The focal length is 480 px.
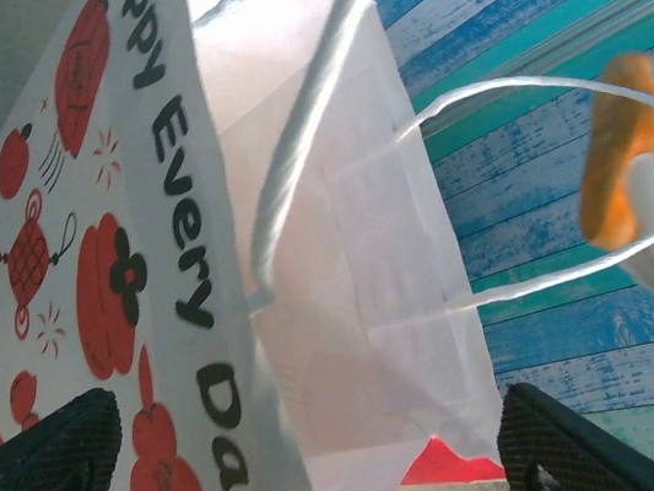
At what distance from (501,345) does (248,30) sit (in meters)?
0.74

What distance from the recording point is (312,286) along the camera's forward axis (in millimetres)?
237

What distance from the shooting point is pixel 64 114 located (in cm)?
18.5

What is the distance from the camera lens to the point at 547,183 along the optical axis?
80.1 centimetres

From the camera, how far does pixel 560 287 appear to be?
773mm

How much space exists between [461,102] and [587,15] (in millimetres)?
226

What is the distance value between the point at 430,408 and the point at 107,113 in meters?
0.16

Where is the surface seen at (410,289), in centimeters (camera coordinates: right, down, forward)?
(3.5, 1.8, 20.1)

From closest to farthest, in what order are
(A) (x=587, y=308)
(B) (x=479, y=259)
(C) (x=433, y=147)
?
(A) (x=587, y=308) → (B) (x=479, y=259) → (C) (x=433, y=147)

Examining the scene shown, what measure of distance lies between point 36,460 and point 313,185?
19.0 centimetres

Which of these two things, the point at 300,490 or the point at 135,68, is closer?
the point at 300,490

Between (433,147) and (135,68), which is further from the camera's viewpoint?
(433,147)

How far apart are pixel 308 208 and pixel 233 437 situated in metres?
0.15

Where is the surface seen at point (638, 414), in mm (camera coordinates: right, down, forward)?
(440, 238, 689)

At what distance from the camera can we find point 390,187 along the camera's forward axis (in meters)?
0.21

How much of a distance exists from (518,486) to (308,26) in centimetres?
20.1

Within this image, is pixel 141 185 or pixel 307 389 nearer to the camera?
pixel 141 185

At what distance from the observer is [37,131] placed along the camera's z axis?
205 millimetres

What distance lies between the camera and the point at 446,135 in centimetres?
93.1

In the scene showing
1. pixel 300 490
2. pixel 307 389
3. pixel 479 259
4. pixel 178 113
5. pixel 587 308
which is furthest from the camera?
pixel 479 259

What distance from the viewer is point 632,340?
70.2 cm

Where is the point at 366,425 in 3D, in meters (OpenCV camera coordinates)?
(0.017, 0.077, 0.206)

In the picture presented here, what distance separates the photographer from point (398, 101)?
0.21 m
